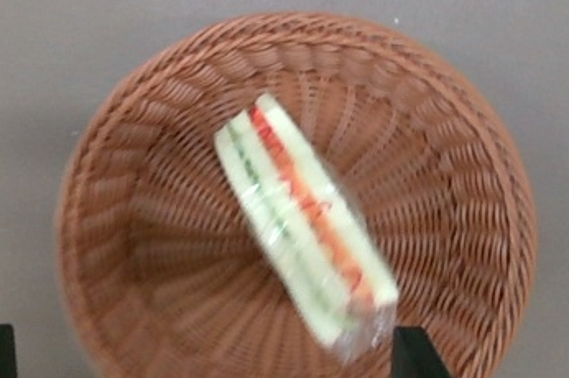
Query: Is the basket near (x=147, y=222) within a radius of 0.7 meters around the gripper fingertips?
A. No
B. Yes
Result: B
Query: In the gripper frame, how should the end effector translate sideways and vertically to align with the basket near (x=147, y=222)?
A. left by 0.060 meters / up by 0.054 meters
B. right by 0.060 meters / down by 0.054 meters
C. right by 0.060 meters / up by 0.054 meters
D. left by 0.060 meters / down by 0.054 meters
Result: D
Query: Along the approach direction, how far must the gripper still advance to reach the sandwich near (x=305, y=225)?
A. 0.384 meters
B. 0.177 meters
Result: B
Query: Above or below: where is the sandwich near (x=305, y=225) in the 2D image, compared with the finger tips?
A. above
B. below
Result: A
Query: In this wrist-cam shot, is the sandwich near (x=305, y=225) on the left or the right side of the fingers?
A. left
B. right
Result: B
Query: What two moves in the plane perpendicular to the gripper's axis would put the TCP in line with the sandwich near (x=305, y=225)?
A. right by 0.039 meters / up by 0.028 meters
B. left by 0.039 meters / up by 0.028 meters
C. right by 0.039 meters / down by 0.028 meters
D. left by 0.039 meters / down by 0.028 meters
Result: C
